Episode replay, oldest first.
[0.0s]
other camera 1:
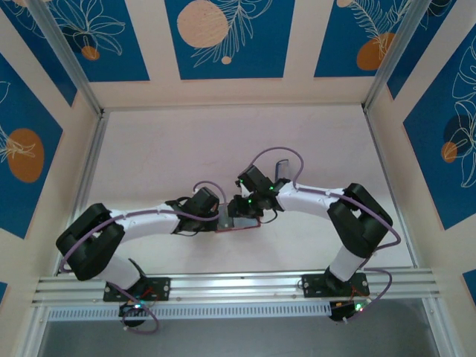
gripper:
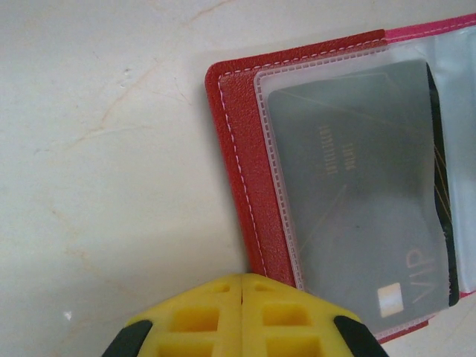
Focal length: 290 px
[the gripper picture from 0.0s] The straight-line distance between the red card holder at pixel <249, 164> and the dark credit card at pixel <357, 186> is 1.4 inches.
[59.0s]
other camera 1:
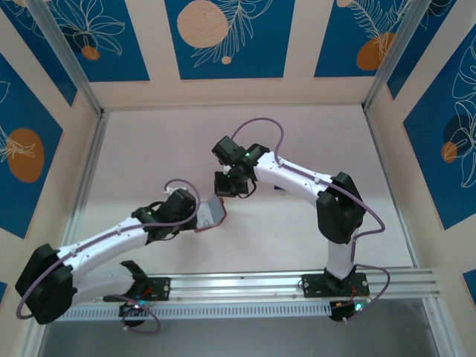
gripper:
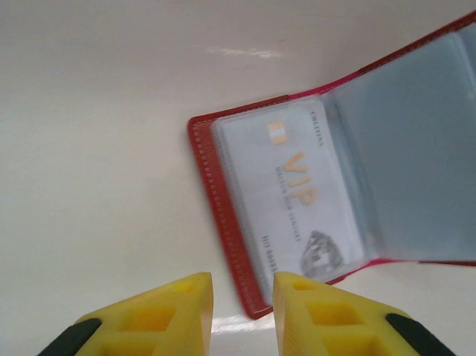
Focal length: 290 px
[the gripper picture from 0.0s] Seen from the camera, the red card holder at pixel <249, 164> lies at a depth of 3.3 inches.
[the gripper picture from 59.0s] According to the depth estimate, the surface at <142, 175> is 5.6 inches from the camera.
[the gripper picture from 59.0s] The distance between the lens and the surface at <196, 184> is 5.8 inches.
